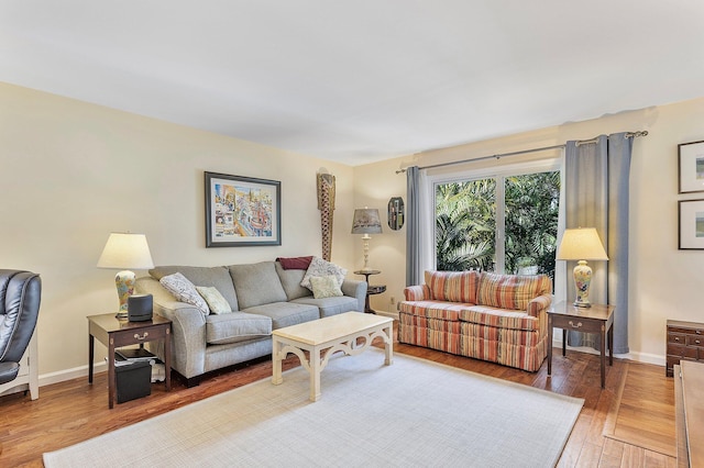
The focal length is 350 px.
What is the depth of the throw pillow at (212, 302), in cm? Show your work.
Edges: (196, 286), (232, 311)
Actual size ~ 41.9 cm
Size in the image = sqrt((232 - 196)**2 + (311 - 286)**2) = 44 px
Depth = focal length * actual size / size in the image = 350 * 41.9 / 44 = 333.3 cm
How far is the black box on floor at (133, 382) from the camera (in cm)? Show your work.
Edges: (133, 361), (133, 400)
Actual size ~ 29.5 cm
Size in the image = 400 - 361 = 39 px
Depth = focal length * actual size / size in the image = 350 * 29.5 / 39 = 264.7 cm
